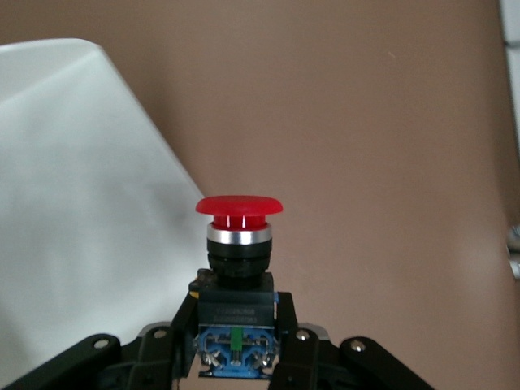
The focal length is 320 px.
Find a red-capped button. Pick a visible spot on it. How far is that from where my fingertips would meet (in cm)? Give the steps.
Where the fingertips would meet: pixel (241, 310), depth: about 16.4 cm
Red-capped button: pixel (233, 211), depth: about 14.1 cm
Forward = object depth - fingertip depth = 14.1 - 16.4 = -2.3 cm
Right of the fingertips: about -0.2 cm
Down from the fingertips: about -5.3 cm
Straight-line distance = sqrt(forward^2 + right^2 + down^2) = sqrt((-2.3)^2 + (-0.2)^2 + (-5.3)^2) = 5.8 cm
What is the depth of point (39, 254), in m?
0.289
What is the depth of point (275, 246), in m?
0.439
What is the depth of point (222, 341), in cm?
13.6
